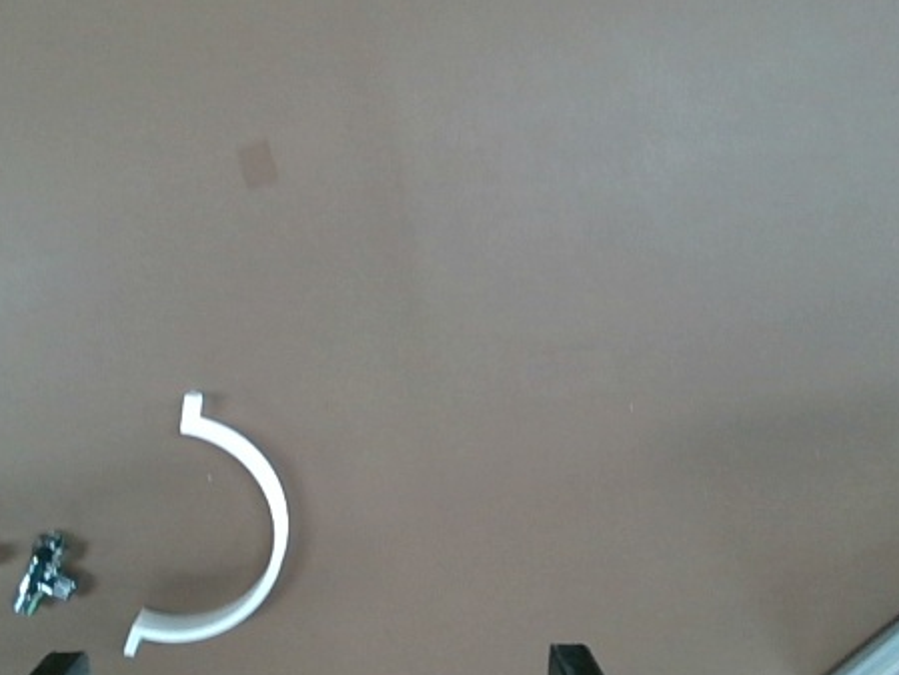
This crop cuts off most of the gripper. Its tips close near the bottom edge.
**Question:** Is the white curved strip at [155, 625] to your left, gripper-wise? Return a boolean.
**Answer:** True

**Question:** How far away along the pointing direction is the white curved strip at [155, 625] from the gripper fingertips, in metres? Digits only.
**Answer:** 0.383

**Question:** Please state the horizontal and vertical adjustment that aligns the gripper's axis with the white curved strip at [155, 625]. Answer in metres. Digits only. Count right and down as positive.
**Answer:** [-0.148, 0.155]

